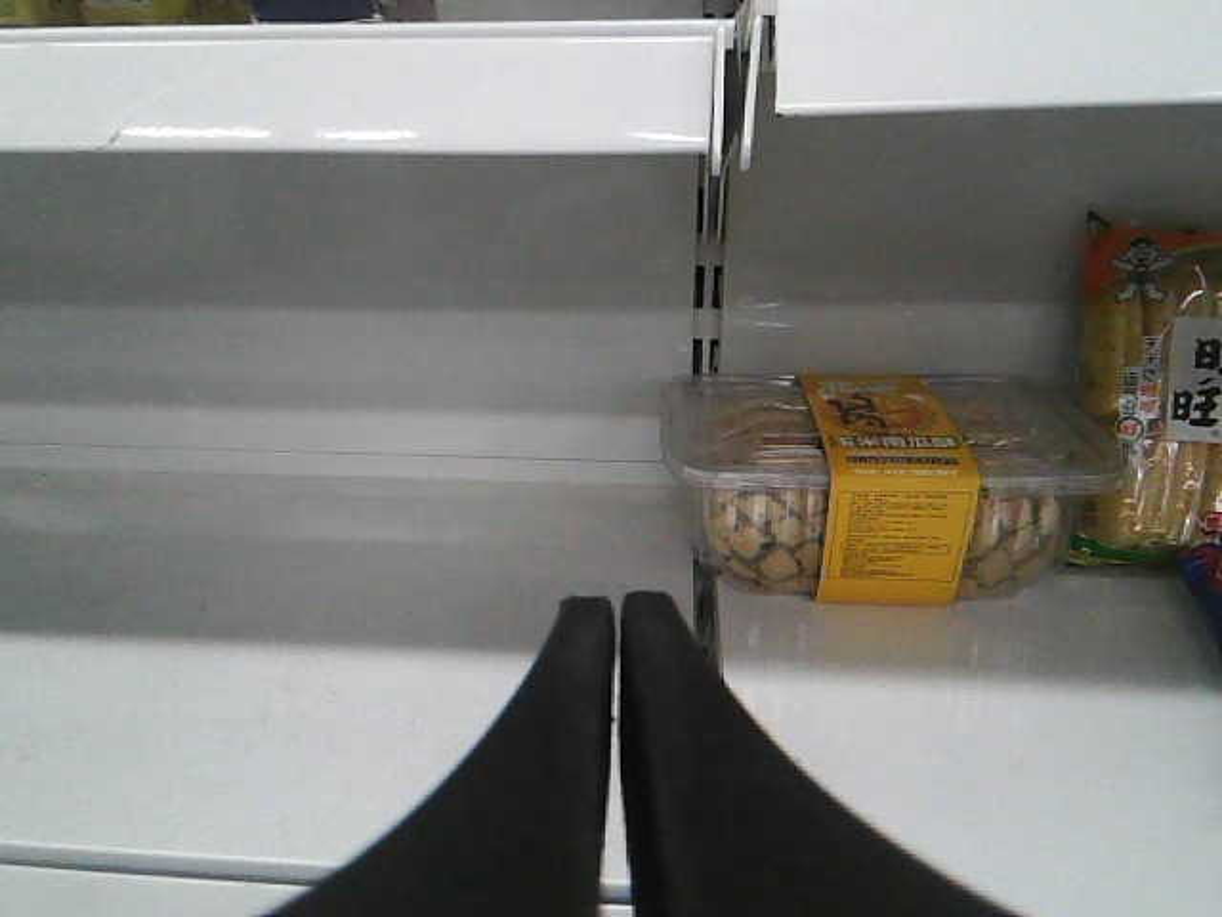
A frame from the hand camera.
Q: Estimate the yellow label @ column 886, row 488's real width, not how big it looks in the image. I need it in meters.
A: Approximately 0.072 meters.
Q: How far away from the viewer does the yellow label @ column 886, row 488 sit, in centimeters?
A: The depth is 46.8 centimeters.
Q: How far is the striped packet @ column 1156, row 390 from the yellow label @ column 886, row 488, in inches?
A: About 7.2 inches.
